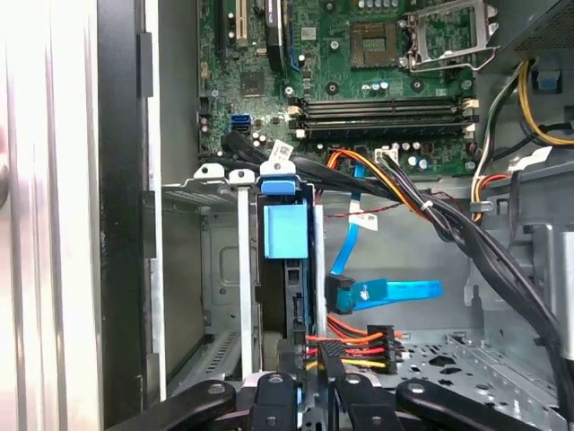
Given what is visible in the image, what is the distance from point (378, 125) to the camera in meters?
0.295

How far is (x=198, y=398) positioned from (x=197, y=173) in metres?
0.109

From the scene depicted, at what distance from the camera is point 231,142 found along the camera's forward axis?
270 millimetres

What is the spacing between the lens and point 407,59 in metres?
0.315

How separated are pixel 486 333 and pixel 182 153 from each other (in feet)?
0.973

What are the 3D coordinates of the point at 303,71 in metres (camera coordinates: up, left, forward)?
(0.133, -0.017, 0.320)

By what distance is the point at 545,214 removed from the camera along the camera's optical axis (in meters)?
0.229

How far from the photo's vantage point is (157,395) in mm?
167

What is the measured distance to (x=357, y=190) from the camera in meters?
0.264

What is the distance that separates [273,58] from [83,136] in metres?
0.207

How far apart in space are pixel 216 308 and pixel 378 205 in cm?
17.4

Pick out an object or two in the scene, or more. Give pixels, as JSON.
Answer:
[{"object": "disk wire", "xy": [369, 351]}]

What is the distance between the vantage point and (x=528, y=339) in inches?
10.11

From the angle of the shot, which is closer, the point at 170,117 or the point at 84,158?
the point at 170,117

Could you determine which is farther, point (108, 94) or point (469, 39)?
point (469, 39)

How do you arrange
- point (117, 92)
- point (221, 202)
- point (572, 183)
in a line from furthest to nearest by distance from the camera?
point (221, 202) → point (572, 183) → point (117, 92)

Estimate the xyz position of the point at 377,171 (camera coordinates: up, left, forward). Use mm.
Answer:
(36, -69, 266)

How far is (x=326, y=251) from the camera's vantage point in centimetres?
33.3
